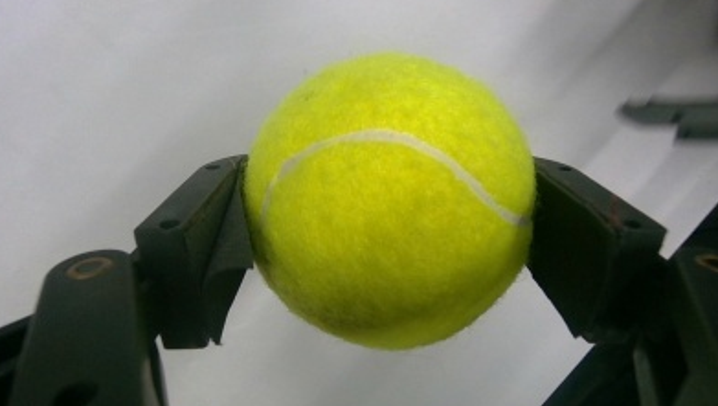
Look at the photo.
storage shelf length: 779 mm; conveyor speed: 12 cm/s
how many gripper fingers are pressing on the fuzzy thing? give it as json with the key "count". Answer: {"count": 2}
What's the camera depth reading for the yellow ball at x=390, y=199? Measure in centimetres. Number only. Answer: 7.7
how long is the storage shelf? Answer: the storage shelf is 779 mm long.
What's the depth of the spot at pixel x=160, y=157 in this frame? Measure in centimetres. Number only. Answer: 18.3
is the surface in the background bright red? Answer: no, it's whitish grey.
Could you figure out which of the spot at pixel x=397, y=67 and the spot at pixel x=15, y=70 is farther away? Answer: spot at pixel x=15, y=70
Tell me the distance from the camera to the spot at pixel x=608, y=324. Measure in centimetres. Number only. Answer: 8.1
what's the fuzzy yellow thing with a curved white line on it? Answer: it's a tennis ball.
